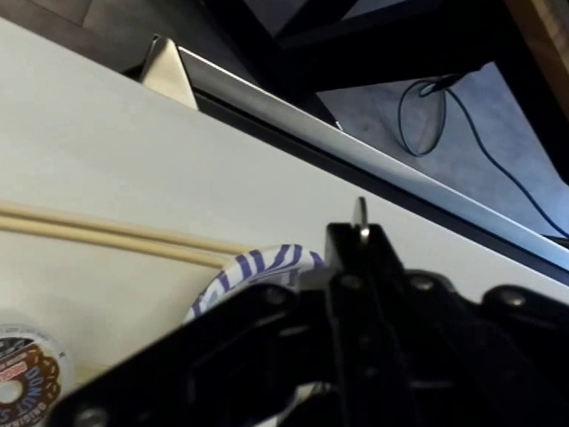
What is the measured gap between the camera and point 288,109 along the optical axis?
35.1 centimetres

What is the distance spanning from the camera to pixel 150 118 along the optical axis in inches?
10.57

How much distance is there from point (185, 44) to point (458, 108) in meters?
0.77

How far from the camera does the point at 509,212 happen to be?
1648mm

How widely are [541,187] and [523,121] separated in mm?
225

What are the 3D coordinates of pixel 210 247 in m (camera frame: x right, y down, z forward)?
(-0.040, 0.018, 0.292)

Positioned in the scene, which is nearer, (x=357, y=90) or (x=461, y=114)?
(x=357, y=90)

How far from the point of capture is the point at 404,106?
1.40 meters

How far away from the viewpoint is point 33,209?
245 mm

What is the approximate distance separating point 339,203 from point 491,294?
0.21m

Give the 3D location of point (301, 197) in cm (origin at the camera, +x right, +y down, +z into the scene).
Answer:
(0.9, -1.0, 32.1)

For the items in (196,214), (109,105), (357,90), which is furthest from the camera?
(357,90)

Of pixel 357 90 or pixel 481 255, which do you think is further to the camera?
pixel 357 90

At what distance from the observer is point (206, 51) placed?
118.2 cm

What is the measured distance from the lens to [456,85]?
149.6 centimetres

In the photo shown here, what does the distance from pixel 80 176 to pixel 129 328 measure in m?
0.08

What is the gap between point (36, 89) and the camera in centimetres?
24.1

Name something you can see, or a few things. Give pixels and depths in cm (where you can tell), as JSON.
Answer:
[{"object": "spoon", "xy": [360, 215]}, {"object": "coffee pod", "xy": [5, 385], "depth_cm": 20.4}, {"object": "chopsticks", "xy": [17, 223], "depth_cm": 24.2}]
